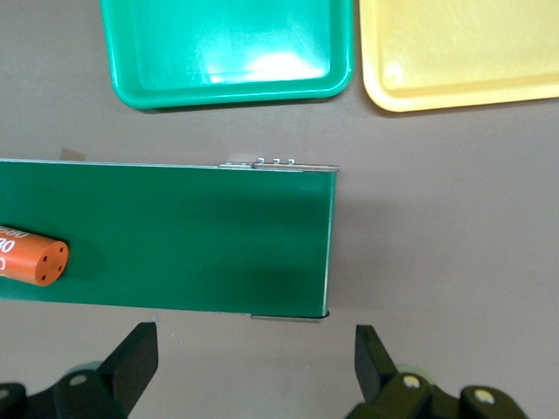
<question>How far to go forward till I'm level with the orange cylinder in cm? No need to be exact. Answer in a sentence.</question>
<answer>The approach-axis offset between the TCP and the orange cylinder is 15 cm.</answer>
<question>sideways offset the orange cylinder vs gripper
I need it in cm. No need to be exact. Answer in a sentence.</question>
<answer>The sideways correction needed to align the end effector with the orange cylinder is 22 cm to the left.</answer>
